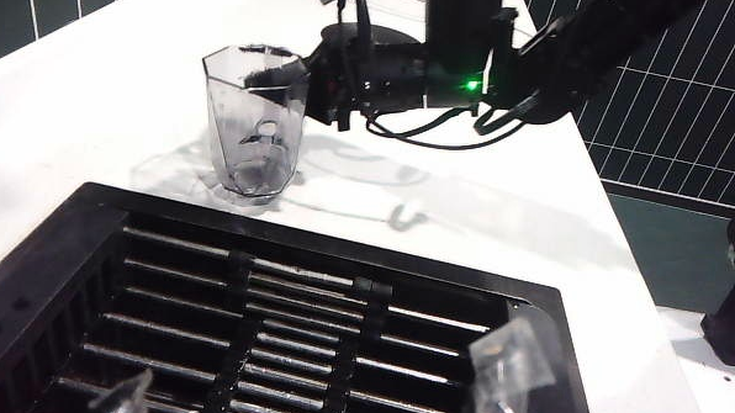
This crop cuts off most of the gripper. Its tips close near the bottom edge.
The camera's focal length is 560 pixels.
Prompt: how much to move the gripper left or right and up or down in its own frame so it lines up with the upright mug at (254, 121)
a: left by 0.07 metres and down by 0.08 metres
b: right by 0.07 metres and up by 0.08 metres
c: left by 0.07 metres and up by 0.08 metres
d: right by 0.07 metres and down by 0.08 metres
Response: a

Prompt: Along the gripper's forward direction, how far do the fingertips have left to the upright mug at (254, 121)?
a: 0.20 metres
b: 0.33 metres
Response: b

